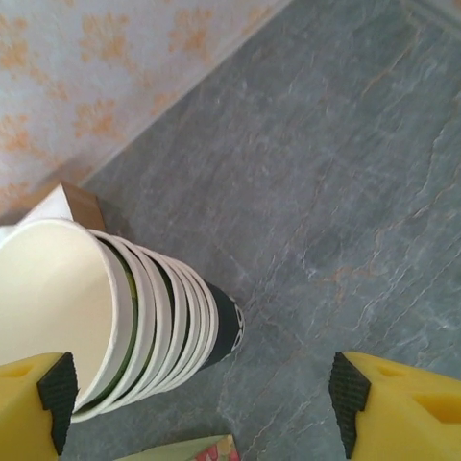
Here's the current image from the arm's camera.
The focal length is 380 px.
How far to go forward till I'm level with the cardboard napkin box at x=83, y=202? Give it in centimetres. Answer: 31.2
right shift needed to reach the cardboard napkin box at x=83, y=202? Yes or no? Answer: no
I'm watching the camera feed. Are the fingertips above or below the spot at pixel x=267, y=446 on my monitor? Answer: above
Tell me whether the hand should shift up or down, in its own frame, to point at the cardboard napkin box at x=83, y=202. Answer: down
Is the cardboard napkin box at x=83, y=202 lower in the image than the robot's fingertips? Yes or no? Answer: no
